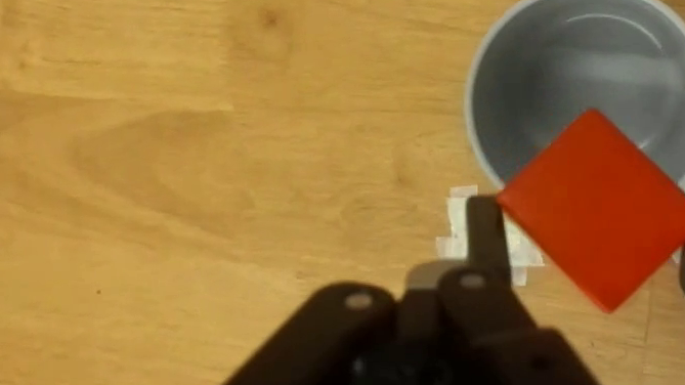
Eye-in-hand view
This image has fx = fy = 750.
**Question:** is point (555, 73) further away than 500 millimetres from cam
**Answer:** Nope.

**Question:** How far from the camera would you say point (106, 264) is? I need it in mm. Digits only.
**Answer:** 423

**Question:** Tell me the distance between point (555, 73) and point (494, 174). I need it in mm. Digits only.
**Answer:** 72

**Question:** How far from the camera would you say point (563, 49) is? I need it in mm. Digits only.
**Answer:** 295

